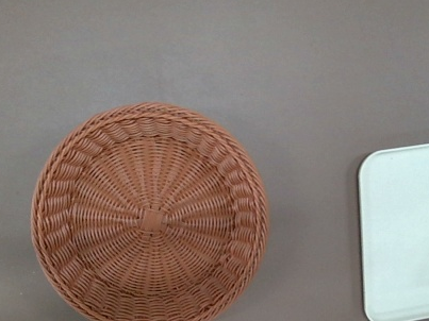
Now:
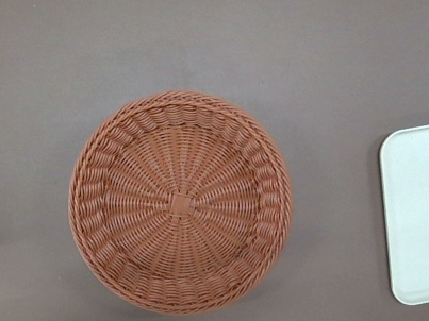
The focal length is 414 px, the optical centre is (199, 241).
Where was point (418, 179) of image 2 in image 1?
[396, 200]
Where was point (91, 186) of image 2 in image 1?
[55, 199]
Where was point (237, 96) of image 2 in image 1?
[215, 108]
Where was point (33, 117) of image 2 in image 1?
out of view
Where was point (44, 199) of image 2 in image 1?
[4, 210]
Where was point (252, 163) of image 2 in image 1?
[228, 179]
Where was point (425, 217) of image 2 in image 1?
[400, 238]
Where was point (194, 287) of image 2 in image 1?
[164, 306]
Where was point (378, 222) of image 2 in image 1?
[354, 242]
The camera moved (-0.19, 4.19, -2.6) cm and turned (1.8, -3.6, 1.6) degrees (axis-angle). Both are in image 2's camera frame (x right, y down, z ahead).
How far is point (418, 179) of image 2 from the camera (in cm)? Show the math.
In image 1: (396, 200)
Lens distortion: small
With the camera's turn undone = (396, 200) rotated by (-1.8, 3.6, -1.6) degrees = (427, 206)
Disparity in y = 206 - 179 = 27 px
Pixels from centre = 206 - 241 = -35 px
Depth = (focal length * move down - pixels from centre * move ahead) / disparity = (414 * 4.19 - (-35) * (-2.6)) / 27 = (1734.66 - 91) / 27 = 1643.66 / 27 = 60.9 cm
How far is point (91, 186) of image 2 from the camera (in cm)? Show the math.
In image 1: (55, 199)
Lens distortion: small
With the camera's turn undone = (55, 199) rotated by (-1.8, 3.6, -1.6) degrees = (83, 216)
Disparity in y = 216 - 186 = 30 px
Pixels from centre = 216 - 241 = -25 px
Depth = (focal length * move down - pixels from centre * move ahead) / disparity = (414 * 4.19 - (-25) * (-2.6)) / 30 = (1734.66 - 65) / 30 = 1669.66 / 30 = 55.7 cm
